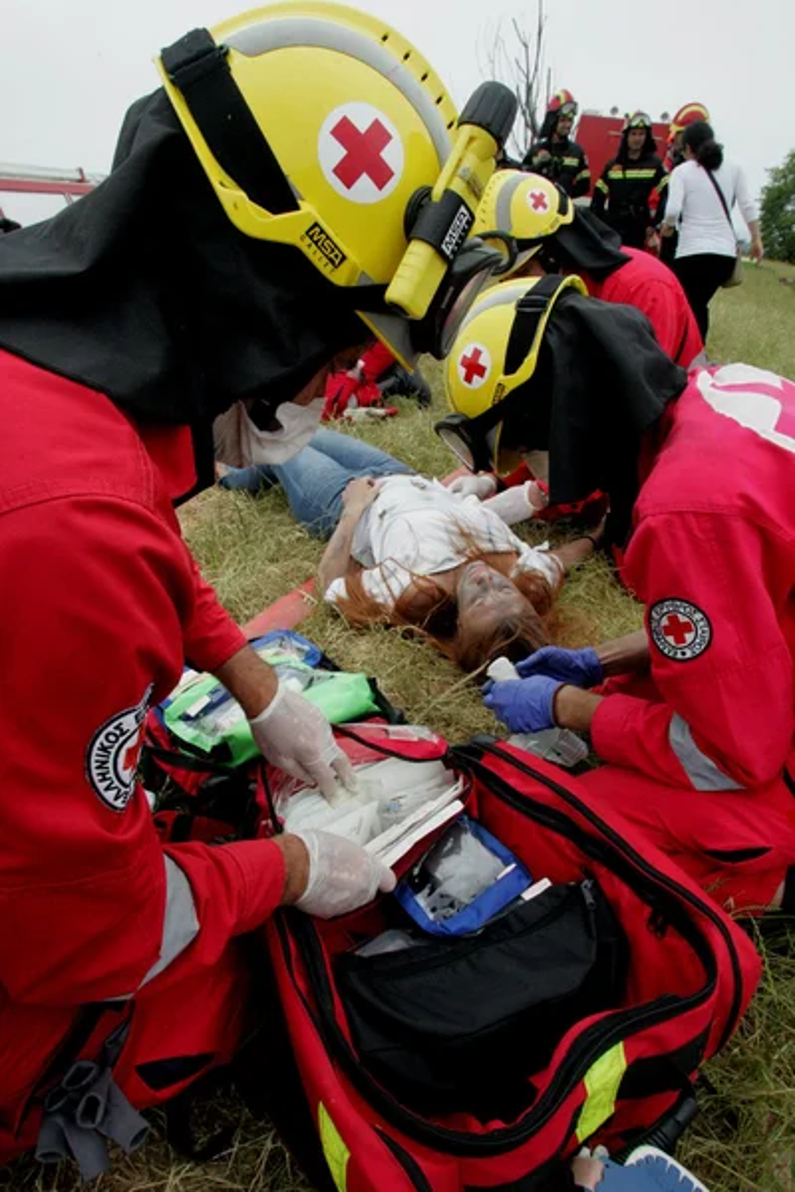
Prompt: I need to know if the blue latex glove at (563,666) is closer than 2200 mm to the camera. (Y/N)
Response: Y

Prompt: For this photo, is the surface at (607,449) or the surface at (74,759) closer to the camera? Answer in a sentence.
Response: The surface at (74,759) sits closer.

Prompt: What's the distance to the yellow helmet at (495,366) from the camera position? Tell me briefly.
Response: Depth: 1064 mm.

